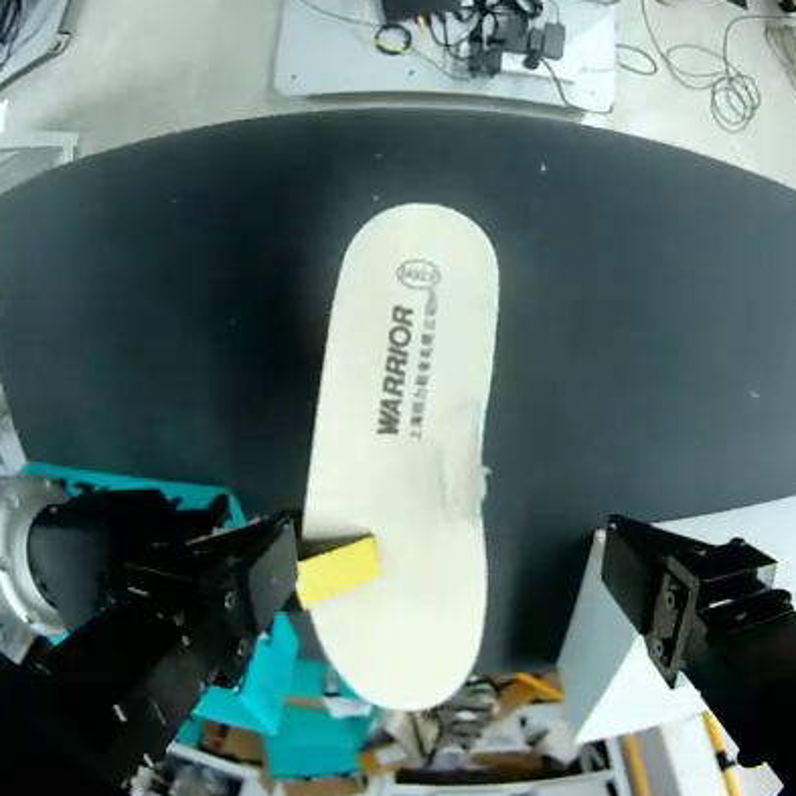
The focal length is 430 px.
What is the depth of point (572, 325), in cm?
33.0
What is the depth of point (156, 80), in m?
0.779
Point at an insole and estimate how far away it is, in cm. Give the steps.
Pixel: (398, 474)
Edges: (313, 453), (481, 459)
Apparent span = sqrt((481 - 313)^2 + (459 - 453)^2) = 168 px
Physical span ≈ 6.9 cm
Depth = focal length * physical span / apparent span = 430 * 6.9 / 168 = 17.7 cm
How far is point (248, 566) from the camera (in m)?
0.072
